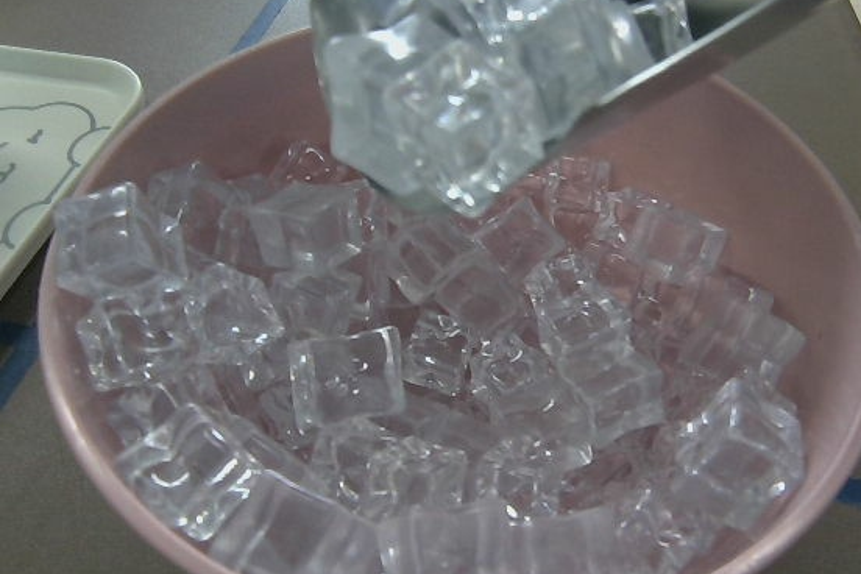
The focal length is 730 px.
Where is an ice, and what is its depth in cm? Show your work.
Location: (348, 375)
Edges: (292, 387), (400, 369)
Apparent span = √((400 − 292)² + (387 − 369)²) = 109 px
True span ≈ 2.8 cm
Depth = focal length × true span ÷ apparent span = 730 × 2.8 ÷ 109 = 18.8 cm
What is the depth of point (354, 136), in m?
0.146
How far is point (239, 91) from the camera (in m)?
0.223
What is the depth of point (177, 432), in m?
0.147
